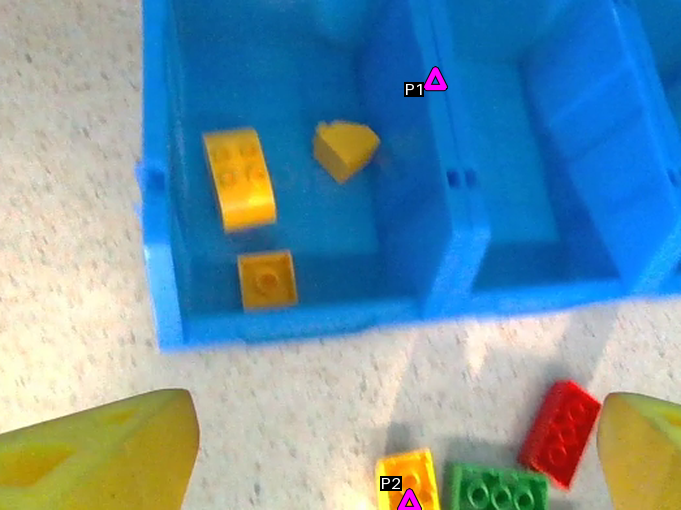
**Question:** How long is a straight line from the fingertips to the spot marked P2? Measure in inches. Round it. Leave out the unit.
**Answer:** 9

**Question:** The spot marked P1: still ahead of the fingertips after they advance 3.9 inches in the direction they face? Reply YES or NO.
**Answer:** YES

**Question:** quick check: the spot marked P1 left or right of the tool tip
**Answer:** right

